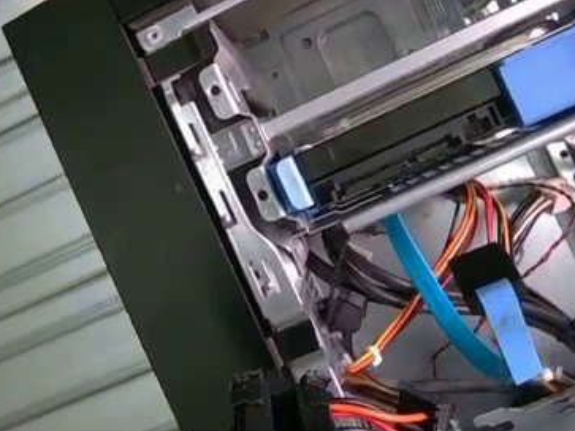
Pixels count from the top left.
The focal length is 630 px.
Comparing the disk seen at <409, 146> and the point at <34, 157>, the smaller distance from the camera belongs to the disk seen at <409, 146>.
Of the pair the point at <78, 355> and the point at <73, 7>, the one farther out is the point at <78, 355>.
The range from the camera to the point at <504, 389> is 34.6 cm.
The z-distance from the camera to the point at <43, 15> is 18.2 cm.
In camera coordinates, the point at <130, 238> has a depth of 18.8 cm.
